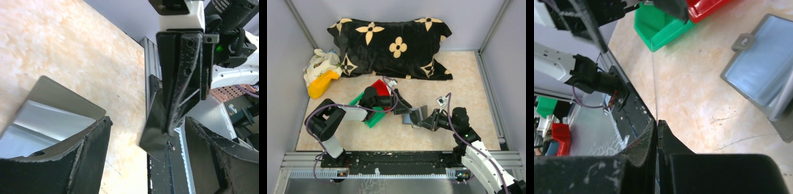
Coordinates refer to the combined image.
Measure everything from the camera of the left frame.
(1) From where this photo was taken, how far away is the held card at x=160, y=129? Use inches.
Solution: About 8.3 in
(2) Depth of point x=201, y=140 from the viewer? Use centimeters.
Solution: About 9.7 cm
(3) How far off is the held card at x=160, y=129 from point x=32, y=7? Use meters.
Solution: About 0.361 m
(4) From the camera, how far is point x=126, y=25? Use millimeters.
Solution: About 649 mm
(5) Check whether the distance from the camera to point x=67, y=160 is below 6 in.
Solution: Yes
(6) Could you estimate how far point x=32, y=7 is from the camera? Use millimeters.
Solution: About 376 mm
